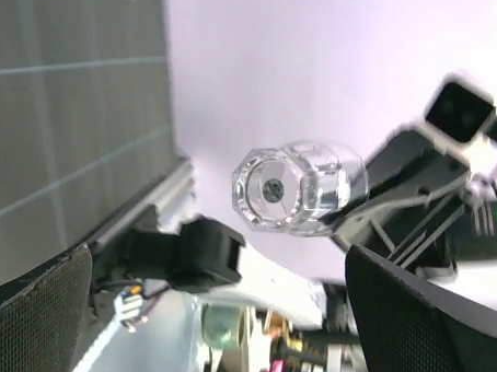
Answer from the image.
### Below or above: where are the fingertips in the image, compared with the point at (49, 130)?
Below.

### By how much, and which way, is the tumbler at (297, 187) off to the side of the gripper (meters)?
Right: 0.039 meters.

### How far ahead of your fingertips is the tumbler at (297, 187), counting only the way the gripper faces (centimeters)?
6.1 centimeters.

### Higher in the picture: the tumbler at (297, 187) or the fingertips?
The tumbler at (297, 187).

